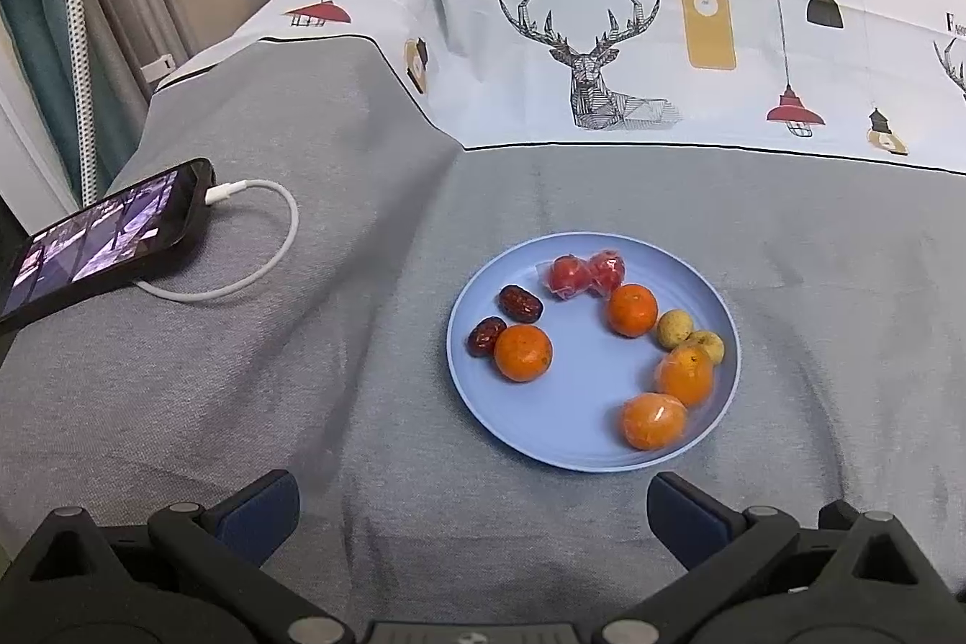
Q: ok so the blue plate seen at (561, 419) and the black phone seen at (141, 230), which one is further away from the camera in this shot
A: the blue plate
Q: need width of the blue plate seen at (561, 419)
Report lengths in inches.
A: 7.8in
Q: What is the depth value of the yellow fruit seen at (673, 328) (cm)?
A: 35.0cm
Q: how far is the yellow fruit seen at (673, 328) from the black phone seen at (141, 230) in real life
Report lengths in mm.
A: 331mm
